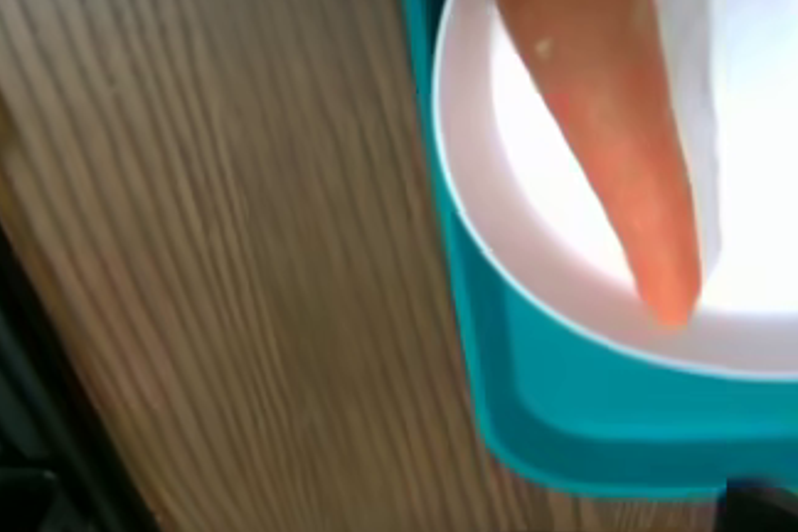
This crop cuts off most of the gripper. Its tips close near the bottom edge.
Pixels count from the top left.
Give me the range from the camera to the carrot near <604, 75>. Answer in a sentence.

The carrot near <604, 75> appears at a camera distance of 16.1 cm.

To get the tool pointing straight at the carrot near <604, 75>, which way do I go and by how much? Answer in a sentence.

The in-plane displacement between the gripper axis and the carrot near <604, 75> amounts to 5.5 cm to the right and 2.8 cm up.

